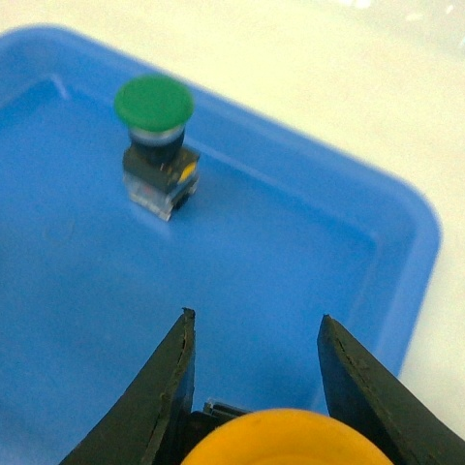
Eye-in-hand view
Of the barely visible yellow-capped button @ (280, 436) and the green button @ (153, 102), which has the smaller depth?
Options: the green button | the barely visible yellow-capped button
the barely visible yellow-capped button
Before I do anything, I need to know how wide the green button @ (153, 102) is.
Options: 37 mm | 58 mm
37 mm
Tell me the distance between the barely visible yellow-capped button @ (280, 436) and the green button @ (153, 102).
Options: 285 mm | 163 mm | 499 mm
163 mm
